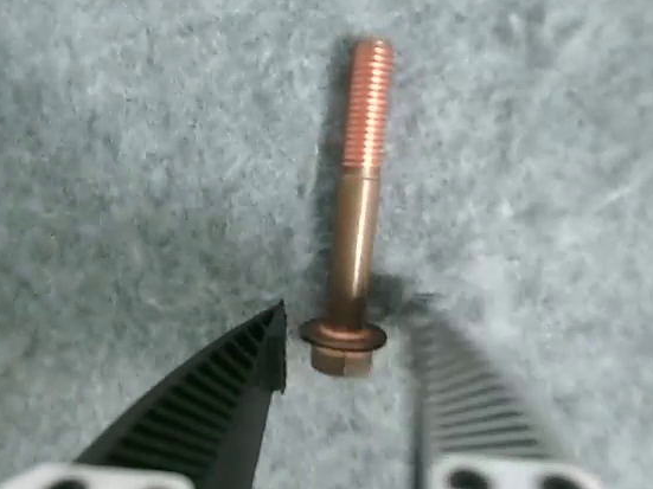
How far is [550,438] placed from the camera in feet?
0.27

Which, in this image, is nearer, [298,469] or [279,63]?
[279,63]

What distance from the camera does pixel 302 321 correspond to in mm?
134

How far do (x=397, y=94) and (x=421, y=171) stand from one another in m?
0.02

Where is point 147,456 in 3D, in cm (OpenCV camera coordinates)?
(-2.8, 3.3, 8.3)

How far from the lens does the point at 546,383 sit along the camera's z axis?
0.429 ft

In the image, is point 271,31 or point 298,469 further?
point 298,469

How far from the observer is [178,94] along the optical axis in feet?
0.41

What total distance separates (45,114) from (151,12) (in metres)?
0.04

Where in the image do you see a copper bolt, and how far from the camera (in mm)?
(354, 204), 118 mm

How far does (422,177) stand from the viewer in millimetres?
123

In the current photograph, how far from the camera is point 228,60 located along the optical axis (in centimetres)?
12.2

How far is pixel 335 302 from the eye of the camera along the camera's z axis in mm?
123

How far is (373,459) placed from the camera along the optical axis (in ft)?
0.46

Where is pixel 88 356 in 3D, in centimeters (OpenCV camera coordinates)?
(-6.4, 3.0, 14.4)

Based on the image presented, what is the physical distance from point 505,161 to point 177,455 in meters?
0.09

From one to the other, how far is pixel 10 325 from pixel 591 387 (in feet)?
0.49
